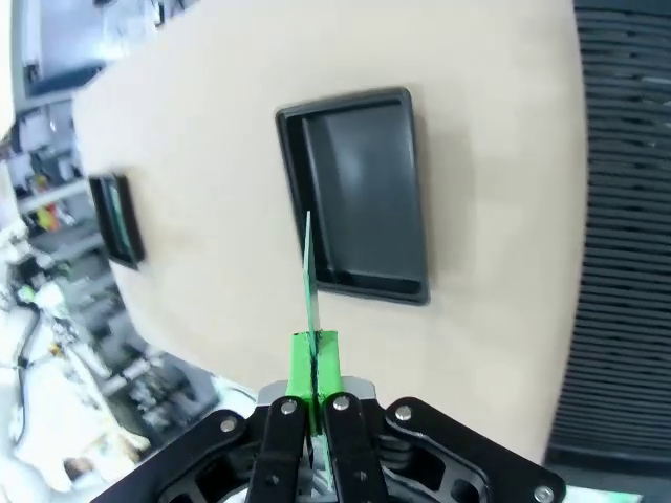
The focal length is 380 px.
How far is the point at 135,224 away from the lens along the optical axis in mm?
635

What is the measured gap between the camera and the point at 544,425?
1.129 feet

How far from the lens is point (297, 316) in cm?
48.6

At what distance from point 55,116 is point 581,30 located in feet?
13.863

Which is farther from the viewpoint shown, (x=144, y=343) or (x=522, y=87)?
(x=144, y=343)

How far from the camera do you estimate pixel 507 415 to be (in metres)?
0.367

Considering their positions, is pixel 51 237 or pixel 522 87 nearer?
pixel 522 87

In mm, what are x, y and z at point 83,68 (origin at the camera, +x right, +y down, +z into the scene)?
(-1970, -1478, 2214)

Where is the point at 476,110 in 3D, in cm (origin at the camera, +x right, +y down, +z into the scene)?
(11.3, -12.0, 27.7)

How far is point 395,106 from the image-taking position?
1.017 ft

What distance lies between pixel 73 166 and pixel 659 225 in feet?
10.077

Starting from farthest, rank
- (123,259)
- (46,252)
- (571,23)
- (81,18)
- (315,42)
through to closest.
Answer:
(81,18) > (46,252) > (123,259) > (315,42) > (571,23)

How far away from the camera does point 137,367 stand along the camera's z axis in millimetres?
2337

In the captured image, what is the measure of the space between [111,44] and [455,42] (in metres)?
2.361

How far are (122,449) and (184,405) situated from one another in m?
1.053

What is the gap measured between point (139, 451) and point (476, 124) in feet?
9.929

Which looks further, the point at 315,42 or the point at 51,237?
the point at 51,237

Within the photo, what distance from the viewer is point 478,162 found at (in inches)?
11.55

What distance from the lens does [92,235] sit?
2029 mm

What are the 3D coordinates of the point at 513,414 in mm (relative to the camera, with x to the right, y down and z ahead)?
(194, 171, 362)

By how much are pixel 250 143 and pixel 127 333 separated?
2.817 m

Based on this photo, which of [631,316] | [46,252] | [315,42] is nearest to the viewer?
[631,316]

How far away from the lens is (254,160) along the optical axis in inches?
16.69
